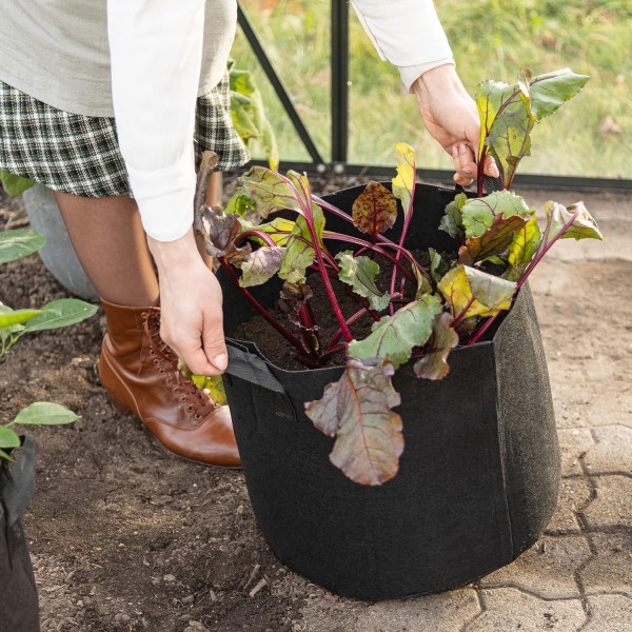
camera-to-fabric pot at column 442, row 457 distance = 1.43 m
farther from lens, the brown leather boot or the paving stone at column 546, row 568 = the brown leather boot
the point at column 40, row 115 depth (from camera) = 1.64 m
